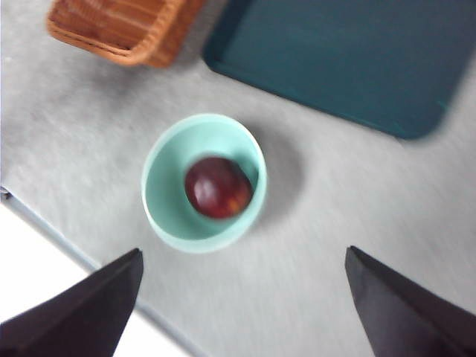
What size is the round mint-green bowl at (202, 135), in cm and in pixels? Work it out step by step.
Real size ~ 12.9 cm
Edges: (204, 114), (204, 252)
Apparent size = 252 - 114 = 138 px
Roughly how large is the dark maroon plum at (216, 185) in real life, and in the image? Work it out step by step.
Real size ~ 5.7 cm
Edges: (203, 158), (231, 215)
Apparent size = sqrt((231 - 203)**2 + (215 - 158)**2) = 64 px
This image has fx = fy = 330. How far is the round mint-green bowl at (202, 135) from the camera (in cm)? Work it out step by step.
Depth = focal length * real size / apparent size = 330 * 12.9 / 138 = 30.8 cm
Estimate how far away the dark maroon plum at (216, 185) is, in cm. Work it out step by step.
Depth = focal length * real size / apparent size = 330 * 5.7 / 64 = 29.4 cm
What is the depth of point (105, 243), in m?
0.379
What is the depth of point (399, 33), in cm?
32.7
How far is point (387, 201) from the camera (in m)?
0.292
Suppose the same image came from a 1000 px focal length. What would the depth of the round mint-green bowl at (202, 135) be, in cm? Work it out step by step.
Depth = focal length * real size / apparent size = 1000 * 12.9 / 138 = 93.5 cm
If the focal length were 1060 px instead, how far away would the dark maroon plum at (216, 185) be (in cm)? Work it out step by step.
Depth = focal length * real size / apparent size = 1060 * 5.7 / 64 = 94.4 cm
